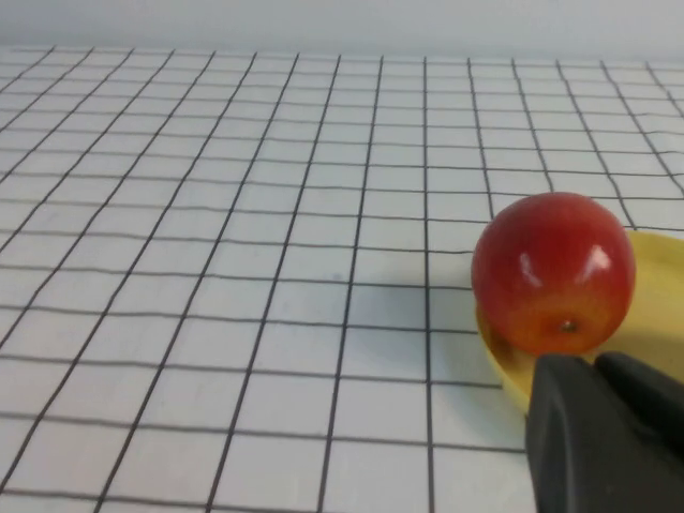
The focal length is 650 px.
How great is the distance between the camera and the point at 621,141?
567 millimetres

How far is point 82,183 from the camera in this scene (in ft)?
1.722

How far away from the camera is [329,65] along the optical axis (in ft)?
2.393

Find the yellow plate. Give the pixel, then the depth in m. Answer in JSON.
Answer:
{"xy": [503, 368], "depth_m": 0.342}

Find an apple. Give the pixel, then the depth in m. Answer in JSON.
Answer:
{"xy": [551, 268], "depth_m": 0.306}

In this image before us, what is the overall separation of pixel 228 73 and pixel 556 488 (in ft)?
2.234

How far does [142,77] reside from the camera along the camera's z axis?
71.3cm

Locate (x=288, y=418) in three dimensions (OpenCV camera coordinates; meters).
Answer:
(-0.027, 0.082, 0.325)

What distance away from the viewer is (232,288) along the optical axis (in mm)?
412

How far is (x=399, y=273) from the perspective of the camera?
1.380 ft

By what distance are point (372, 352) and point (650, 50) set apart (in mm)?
557

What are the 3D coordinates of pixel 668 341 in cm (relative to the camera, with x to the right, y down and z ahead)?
(18.1, 4.7, 36.3)

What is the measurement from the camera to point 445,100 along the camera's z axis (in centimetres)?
64.7

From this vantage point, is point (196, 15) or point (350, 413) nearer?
point (350, 413)

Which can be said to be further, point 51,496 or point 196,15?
point 196,15

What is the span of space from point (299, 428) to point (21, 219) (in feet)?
0.963

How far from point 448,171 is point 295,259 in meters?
0.168

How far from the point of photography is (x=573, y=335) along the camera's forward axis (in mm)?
317

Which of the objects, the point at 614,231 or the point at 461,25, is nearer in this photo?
the point at 614,231
